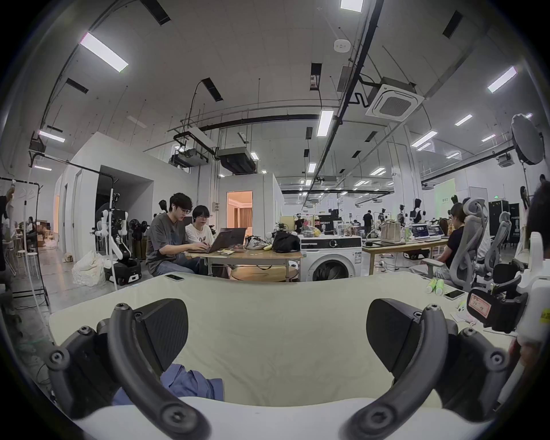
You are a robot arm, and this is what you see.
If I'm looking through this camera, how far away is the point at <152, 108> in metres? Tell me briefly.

Estimated at 3.8 meters.

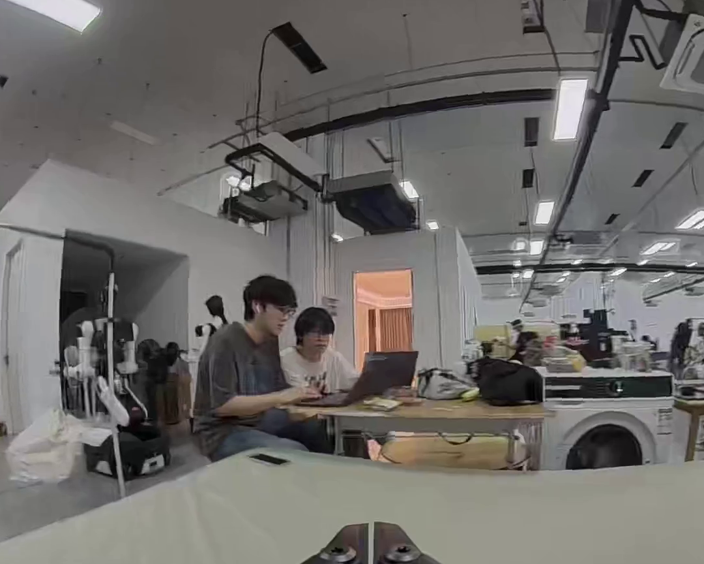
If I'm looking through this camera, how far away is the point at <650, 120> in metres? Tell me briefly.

Estimated at 5.2 meters.

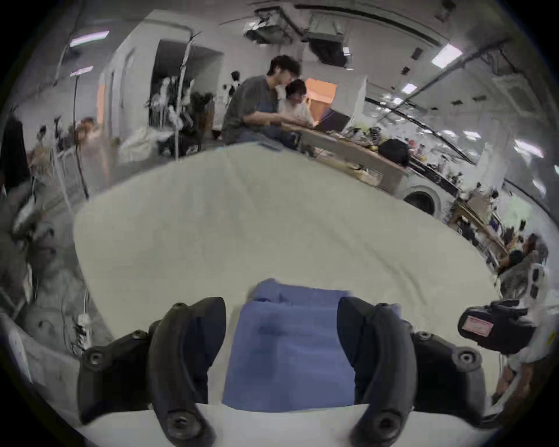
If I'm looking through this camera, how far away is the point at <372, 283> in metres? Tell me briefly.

Estimated at 0.3 meters.

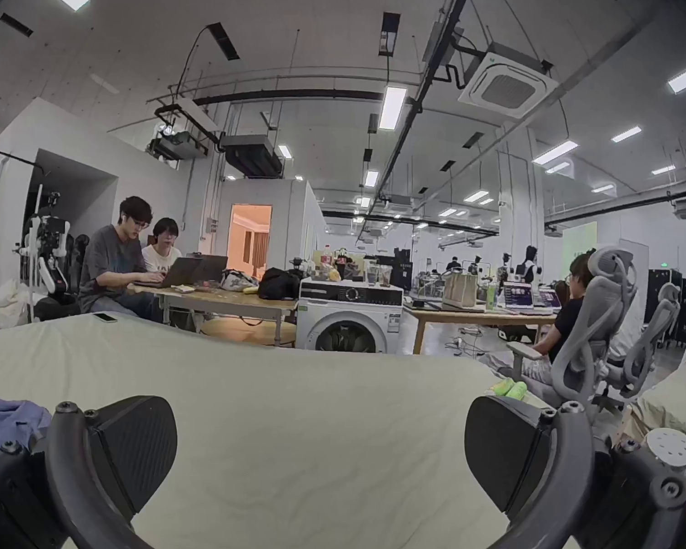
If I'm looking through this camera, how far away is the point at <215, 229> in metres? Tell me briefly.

Estimated at 6.0 meters.

